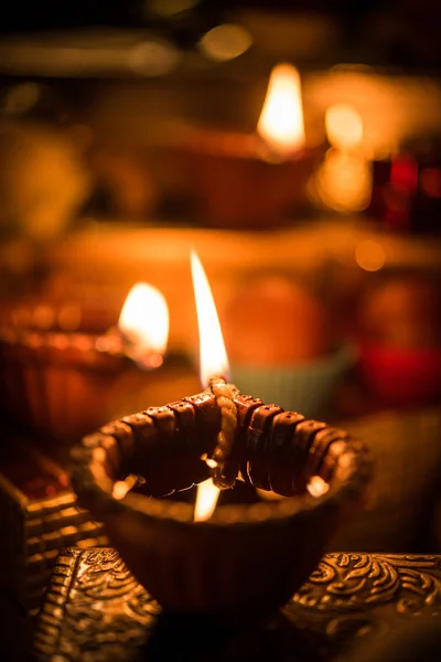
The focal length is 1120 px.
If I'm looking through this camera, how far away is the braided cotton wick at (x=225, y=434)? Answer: 279 millimetres.
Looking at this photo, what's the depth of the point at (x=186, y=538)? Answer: 243 millimetres.
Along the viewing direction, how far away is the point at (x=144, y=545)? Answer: 248 millimetres.
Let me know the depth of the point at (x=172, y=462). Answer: 281 millimetres.
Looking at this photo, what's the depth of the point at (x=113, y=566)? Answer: 301 millimetres.
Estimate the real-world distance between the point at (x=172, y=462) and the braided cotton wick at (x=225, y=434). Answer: 15 millimetres.
